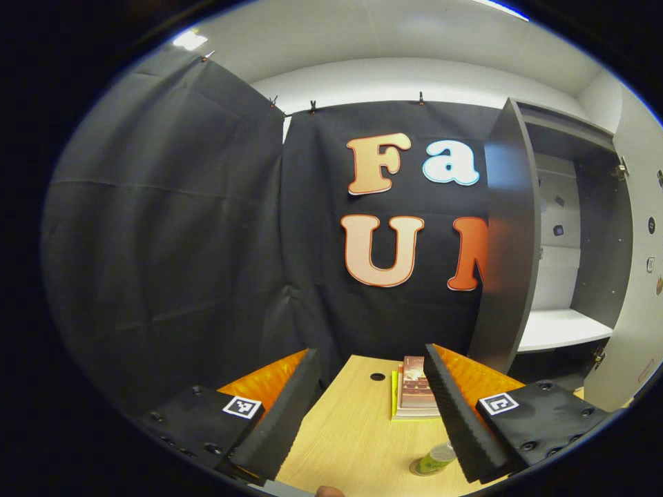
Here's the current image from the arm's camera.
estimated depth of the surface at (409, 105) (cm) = 78.8
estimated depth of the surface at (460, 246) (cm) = 68.6
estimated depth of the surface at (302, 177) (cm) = 94.5
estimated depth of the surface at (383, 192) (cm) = 82.2
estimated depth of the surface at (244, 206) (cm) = 74.3
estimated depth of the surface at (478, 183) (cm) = 67.5
